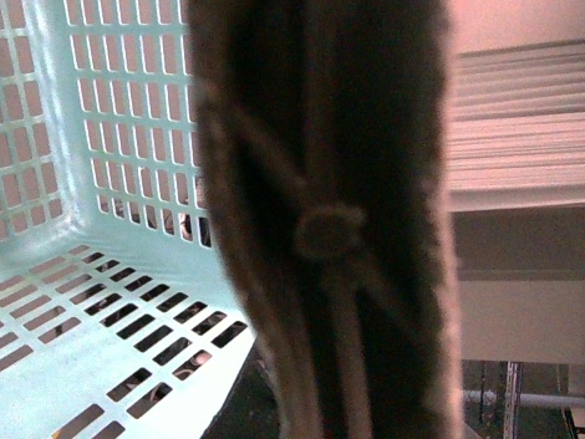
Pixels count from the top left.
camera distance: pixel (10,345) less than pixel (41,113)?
yes

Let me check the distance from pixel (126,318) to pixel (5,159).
5.0 inches

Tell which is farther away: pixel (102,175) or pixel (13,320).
pixel (102,175)

